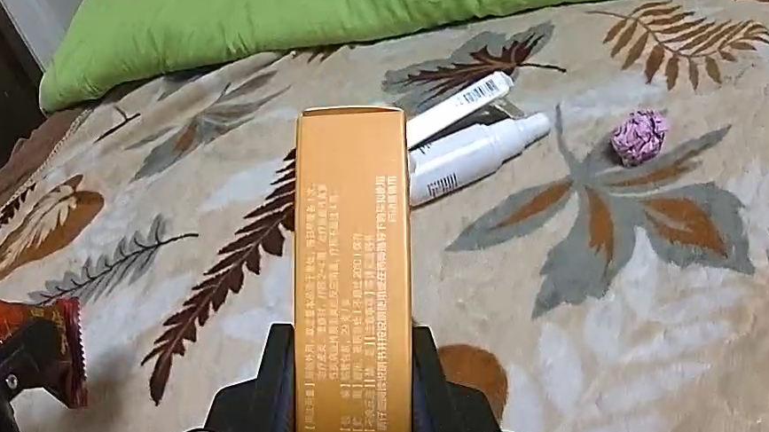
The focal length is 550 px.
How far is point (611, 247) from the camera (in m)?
0.240
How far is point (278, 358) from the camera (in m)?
0.104
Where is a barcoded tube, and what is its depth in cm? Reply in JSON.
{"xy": [466, 106], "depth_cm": 31.0}
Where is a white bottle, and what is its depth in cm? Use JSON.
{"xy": [479, 155], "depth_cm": 30.4}
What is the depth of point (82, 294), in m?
0.366
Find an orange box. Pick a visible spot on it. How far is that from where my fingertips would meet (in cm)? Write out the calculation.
Where the fingertips would meet: at (349, 349), depth ≈ 12.9 cm
Orange box: at (352, 297), depth ≈ 10.6 cm
Ahead = object depth - fingertip depth = 10.6 - 12.9 = -2.3 cm
Right of the fingertips ≈ 0.0 cm
Down from the fingertips ≈ -1.7 cm
Distance = sqrt(ahead^2 + right^2 + down^2) = sqrt((-2.3)^2 + 0.0^2 + (-1.7)^2) = 2.9 cm
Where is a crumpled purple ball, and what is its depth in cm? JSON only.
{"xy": [639, 137], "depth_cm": 26.4}
